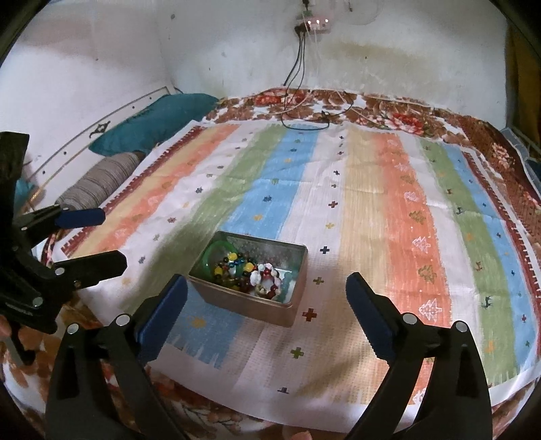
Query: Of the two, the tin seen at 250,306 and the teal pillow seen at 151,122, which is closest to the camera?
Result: the tin
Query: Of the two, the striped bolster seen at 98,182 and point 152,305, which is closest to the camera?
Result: point 152,305
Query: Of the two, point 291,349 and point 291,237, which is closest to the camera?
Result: point 291,349
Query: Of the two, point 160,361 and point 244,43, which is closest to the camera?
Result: point 160,361
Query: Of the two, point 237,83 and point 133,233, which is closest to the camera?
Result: point 133,233
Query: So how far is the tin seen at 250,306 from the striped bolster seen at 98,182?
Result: 704 mm
